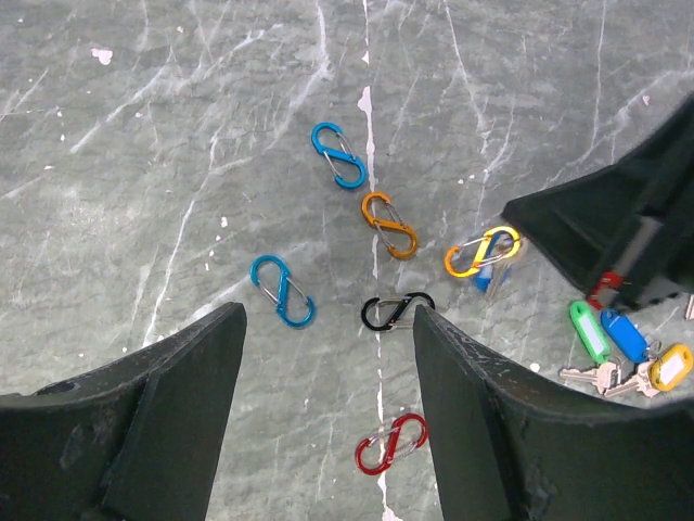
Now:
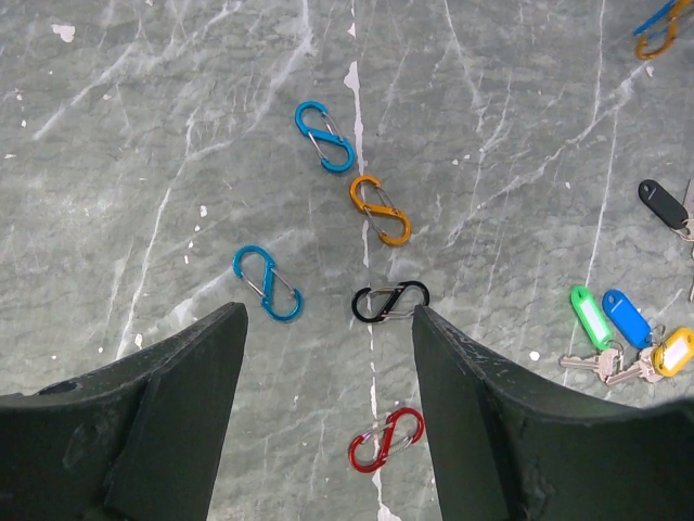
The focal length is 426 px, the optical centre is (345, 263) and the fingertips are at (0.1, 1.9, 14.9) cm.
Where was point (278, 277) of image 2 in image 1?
[292, 285]
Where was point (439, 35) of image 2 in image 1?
[447, 63]
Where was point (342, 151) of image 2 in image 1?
[354, 169]
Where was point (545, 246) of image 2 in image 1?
[546, 263]
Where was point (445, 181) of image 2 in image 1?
[450, 199]
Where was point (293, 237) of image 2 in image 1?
[307, 248]
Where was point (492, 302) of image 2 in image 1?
[495, 314]
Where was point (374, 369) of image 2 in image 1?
[381, 375]
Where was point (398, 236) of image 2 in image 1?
[406, 249]
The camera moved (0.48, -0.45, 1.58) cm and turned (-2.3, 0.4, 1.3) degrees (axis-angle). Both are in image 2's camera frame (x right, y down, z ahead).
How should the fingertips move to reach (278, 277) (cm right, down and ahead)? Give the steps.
In image 1: (292, 285)
Lens distortion: small
Without the rotation = (292, 285) rotated by (2.3, -0.4, -1.3) degrees = (289, 269)
Shift in x = 289 - 278 = 11 px
Pixels from centre = 289 - 345 = -56 px
Depth = (focal length * move right - pixels from centre * move ahead) / shift = (426 * 0.48 - (-56) * 1.58) / 11 = (204.48 - (-88.48)) / 11 = 292.96 / 11 = 26.6 cm
Right of the camera = (x - centre x) * depth / focal length = (278 - 345) * 26.6 / 426 = -4.2 cm
Down from the camera = (y - centre y) * depth / focal length = (277 - 263) * 26.6 / 426 = 0.9 cm
From the fingertips = (right, down, depth) - fingertips = (-4.2, 0.9, 26.6) - (0.1, 1.9, 14.9) = (-4.3, -1.0, 11.7) cm
Between the fingers? no
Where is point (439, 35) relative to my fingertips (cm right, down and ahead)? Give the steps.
In image 1: (447, 63)
Lens distortion: small
Without the rotation = (447, 63) rotated by (2.3, -0.4, -1.3) degrees = (441, 40)
Shift in y = 40 - 35 = 5 px, too small to triangulate
Depth ~ 31.2 cm
Right of the camera ~ 7.0 cm
Down from the camera ~ -16.9 cm
From the fingertips = (right, down, depth) - fingertips = (7.0, -16.9, 31.2) - (0.1, 1.9, 14.9) = (6.9, -18.8, 16.3) cm
Between the fingers? no
